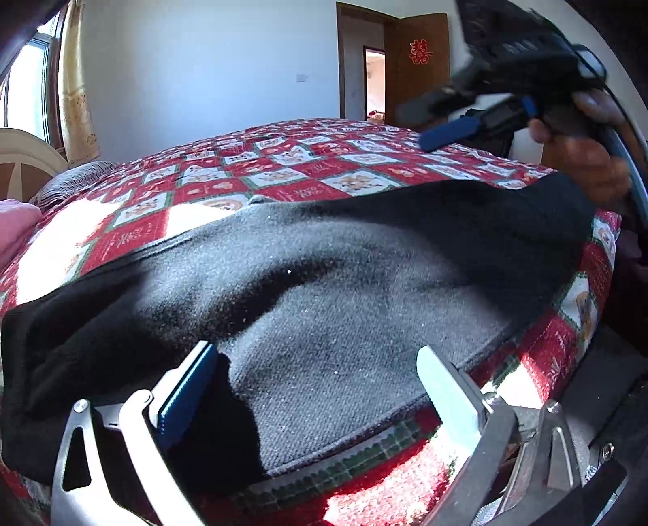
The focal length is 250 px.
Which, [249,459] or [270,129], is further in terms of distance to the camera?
[270,129]

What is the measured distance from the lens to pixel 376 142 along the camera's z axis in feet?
1.831

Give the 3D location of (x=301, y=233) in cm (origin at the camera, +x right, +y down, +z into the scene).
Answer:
(-0.9, -2.7, 15.3)

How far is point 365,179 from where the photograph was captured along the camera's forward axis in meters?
0.297

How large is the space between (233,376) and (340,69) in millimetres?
2903

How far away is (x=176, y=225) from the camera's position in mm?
200

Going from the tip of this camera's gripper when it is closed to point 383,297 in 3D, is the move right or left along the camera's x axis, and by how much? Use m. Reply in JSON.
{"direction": "right", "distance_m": 0.037}

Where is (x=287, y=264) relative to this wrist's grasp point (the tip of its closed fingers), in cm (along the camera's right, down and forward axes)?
(-1.6, -4.1, 0.5)

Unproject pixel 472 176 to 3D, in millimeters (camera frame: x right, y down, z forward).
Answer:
(267, -171, 338)

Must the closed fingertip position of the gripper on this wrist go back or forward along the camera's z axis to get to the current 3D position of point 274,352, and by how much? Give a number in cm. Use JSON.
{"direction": "back", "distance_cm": 2.5}

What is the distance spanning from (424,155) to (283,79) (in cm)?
218.1

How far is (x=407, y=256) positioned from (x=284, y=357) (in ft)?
0.311

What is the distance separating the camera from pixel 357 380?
0.326ft

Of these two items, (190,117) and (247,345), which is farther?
(190,117)

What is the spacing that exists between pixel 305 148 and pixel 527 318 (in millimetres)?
519

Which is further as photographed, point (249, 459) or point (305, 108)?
point (305, 108)

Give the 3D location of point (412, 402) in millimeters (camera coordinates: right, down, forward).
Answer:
(41, 53, 90)

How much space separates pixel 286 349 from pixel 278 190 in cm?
21.5

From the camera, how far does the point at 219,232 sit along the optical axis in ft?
0.508

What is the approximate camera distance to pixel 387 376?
0.330 ft

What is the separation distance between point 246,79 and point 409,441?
8.398 ft

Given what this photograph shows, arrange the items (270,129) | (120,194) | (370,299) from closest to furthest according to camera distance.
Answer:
(370,299) → (120,194) → (270,129)

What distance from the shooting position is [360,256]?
0.143 meters

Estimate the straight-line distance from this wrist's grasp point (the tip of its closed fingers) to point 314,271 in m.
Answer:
0.038

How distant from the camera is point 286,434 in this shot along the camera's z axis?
0.082m

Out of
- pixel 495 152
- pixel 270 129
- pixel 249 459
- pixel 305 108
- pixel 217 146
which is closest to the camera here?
pixel 249 459

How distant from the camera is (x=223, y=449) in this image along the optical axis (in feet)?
0.245
